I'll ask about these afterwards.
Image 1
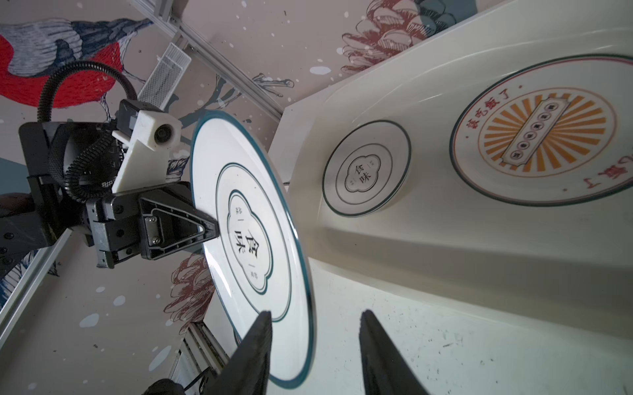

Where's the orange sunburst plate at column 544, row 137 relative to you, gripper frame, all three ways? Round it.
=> right by 26cm, up by 3cm, forward by 18cm
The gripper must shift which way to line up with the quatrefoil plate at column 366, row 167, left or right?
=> right
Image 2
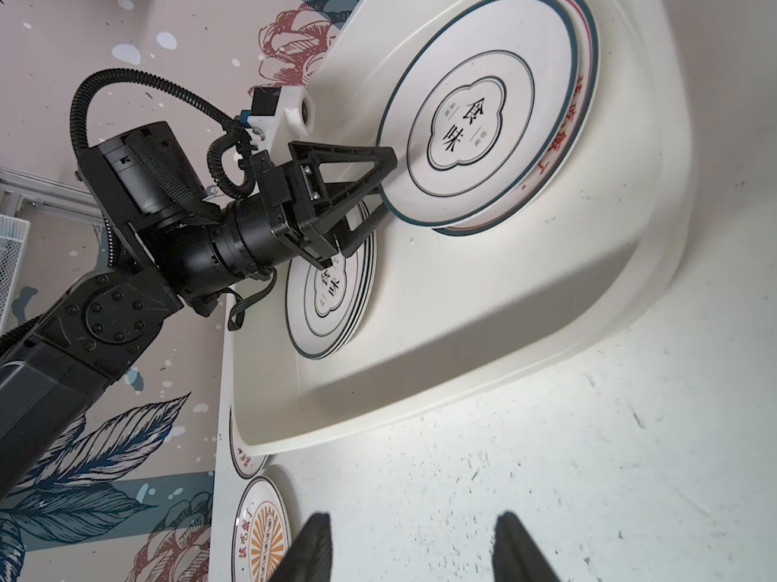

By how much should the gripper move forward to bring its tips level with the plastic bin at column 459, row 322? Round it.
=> 22cm
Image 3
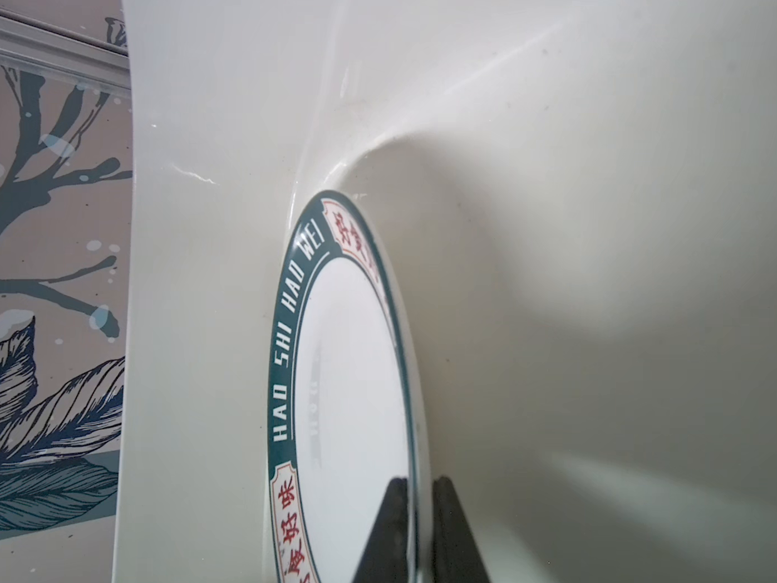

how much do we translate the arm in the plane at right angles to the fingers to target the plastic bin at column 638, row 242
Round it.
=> right by 4cm, up by 6cm
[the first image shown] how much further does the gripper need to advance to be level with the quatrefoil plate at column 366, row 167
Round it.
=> 32cm
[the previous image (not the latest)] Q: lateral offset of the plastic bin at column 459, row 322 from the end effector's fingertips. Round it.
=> right by 4cm
